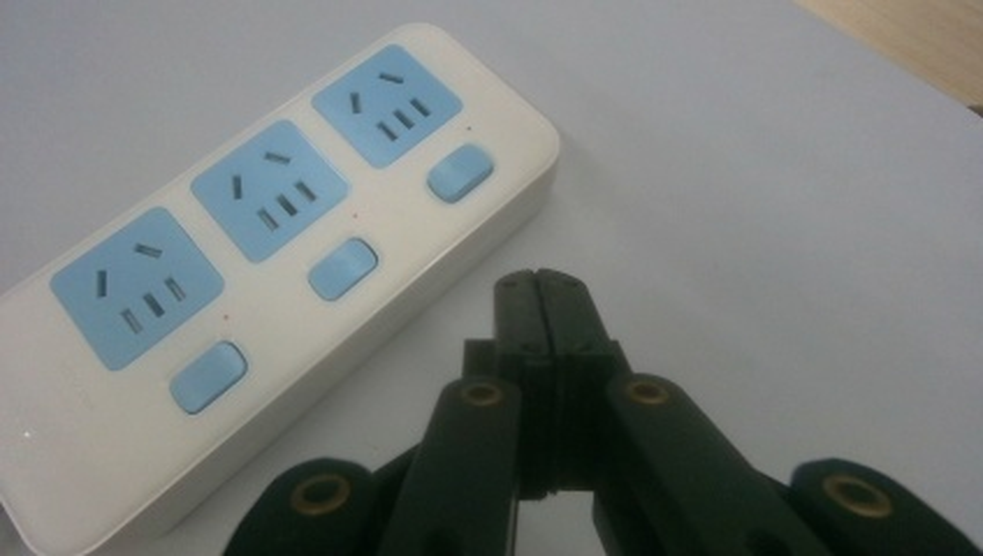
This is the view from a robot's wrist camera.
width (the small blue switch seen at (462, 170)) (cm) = 1.2
